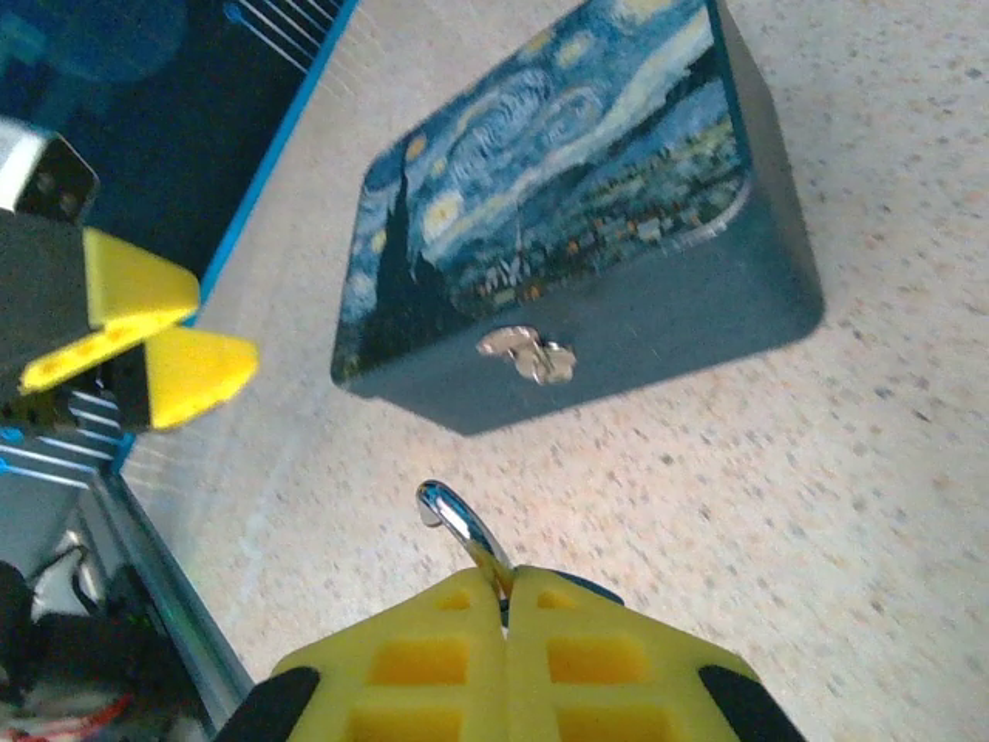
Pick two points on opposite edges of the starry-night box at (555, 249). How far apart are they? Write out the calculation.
Real span ≈ 14.0 cm
Opposite edges: (502, 64), (597, 395)
Span in the image = √((597 - 502)² + (395 - 64)²) = 344 px
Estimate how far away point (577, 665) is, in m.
0.073
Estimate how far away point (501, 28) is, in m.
0.426
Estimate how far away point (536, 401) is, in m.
0.245
